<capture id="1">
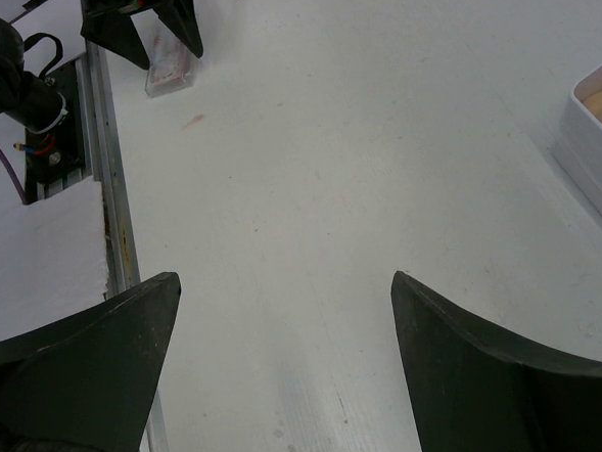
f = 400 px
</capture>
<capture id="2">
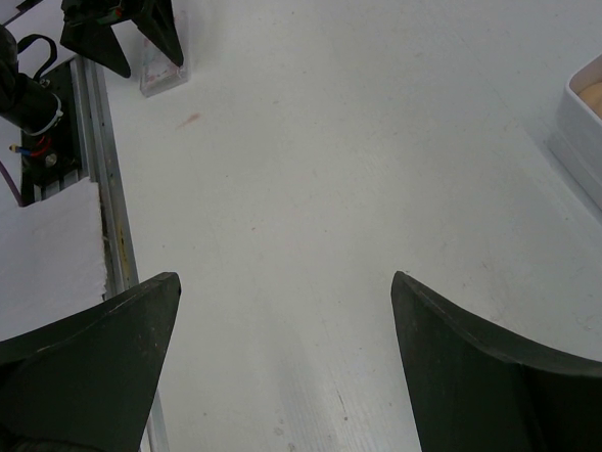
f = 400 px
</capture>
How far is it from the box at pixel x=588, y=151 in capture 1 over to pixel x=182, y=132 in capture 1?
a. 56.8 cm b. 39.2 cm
b. 39.2 cm
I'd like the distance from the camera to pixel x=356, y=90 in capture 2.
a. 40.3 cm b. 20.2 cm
a. 40.3 cm
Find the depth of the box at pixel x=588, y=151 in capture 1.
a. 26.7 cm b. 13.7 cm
a. 26.7 cm
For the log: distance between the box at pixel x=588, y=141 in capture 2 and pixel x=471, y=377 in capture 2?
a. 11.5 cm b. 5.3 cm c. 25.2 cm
c. 25.2 cm
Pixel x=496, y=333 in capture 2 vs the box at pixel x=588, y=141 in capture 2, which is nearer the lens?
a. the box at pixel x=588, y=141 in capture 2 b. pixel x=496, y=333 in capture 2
b. pixel x=496, y=333 in capture 2
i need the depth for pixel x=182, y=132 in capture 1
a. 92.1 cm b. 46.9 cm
b. 46.9 cm
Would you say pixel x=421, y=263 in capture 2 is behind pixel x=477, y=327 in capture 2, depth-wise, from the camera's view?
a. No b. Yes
b. Yes
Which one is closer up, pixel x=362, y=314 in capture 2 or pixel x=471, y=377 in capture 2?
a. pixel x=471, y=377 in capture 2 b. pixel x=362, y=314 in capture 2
a. pixel x=471, y=377 in capture 2
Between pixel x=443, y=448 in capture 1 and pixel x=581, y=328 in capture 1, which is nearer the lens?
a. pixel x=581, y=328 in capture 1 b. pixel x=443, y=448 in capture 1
b. pixel x=443, y=448 in capture 1
